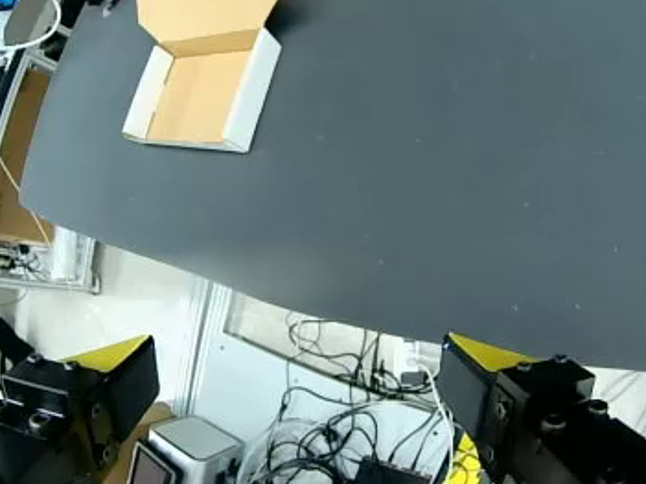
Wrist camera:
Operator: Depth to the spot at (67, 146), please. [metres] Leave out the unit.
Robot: 0.61
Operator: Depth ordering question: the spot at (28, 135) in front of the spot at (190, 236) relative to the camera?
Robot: No
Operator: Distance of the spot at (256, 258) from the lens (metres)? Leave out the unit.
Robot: 0.39
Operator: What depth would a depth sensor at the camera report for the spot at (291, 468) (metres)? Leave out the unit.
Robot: 1.00
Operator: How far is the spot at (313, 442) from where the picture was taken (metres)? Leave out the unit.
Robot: 1.01
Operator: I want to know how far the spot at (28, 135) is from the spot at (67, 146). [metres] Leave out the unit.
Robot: 1.13
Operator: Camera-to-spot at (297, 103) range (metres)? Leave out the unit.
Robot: 0.40
